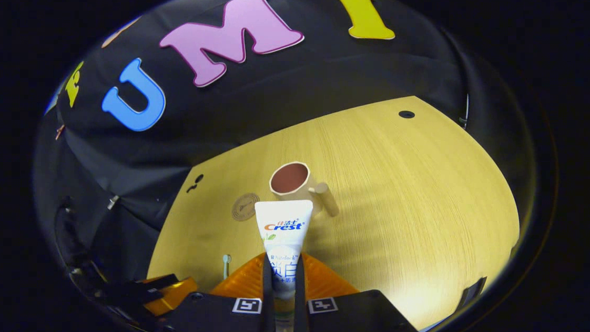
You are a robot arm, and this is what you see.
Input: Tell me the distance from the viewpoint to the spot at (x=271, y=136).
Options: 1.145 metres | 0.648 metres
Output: 0.648 metres
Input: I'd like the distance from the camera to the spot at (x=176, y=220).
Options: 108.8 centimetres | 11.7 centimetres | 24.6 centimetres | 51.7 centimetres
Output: 51.7 centimetres
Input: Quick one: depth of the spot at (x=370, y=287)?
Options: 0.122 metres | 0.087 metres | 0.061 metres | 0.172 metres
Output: 0.172 metres
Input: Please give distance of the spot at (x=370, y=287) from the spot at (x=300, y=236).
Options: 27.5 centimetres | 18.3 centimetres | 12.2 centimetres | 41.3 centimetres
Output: 18.3 centimetres
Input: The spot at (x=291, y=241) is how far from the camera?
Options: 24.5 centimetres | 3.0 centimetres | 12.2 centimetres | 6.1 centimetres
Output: 12.2 centimetres
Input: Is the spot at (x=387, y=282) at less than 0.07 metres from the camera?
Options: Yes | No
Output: No
